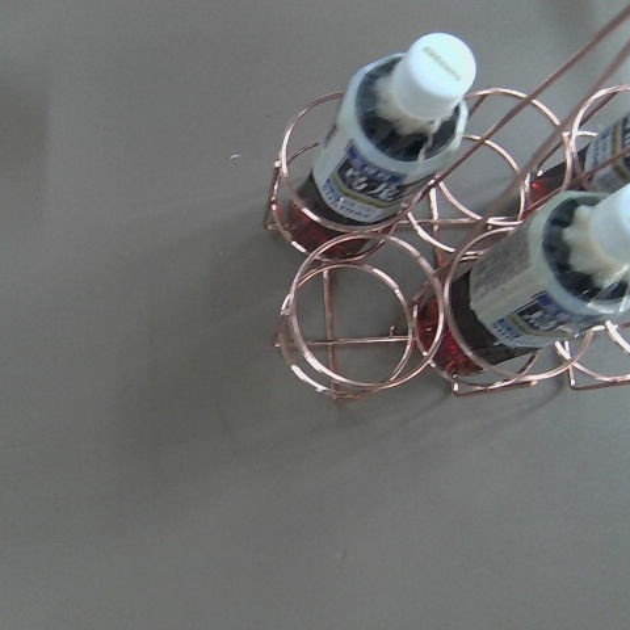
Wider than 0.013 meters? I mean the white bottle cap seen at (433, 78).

yep

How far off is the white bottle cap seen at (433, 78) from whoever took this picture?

0.255 meters

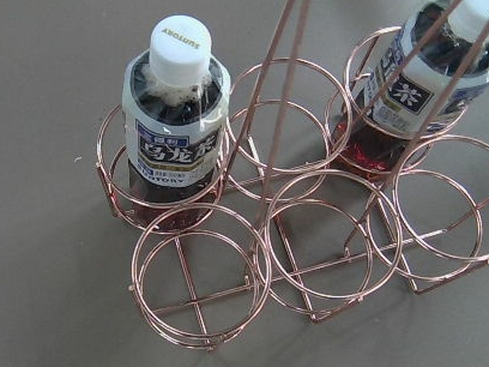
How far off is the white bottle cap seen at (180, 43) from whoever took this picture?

0.271 meters

